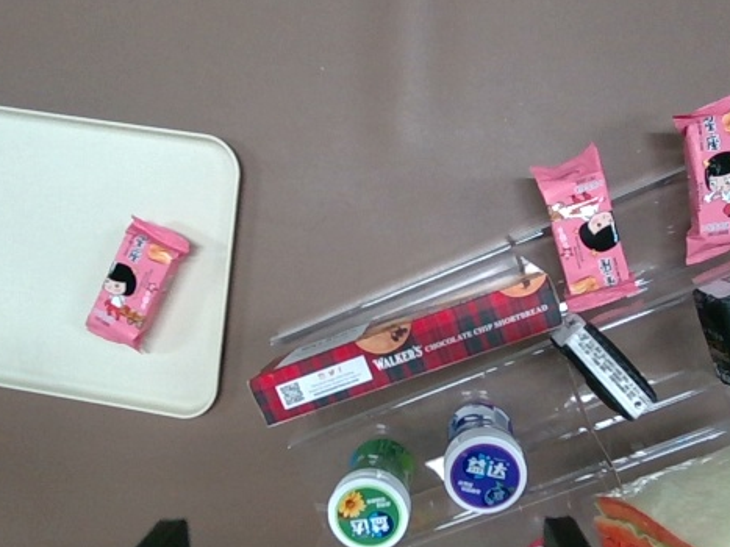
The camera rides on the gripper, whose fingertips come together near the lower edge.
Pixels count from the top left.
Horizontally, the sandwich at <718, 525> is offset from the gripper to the right.
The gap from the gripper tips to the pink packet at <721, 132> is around 43 cm.
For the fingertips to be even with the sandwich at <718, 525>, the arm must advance 17 cm.
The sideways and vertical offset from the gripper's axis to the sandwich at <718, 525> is 18 cm to the right and 8 cm down.
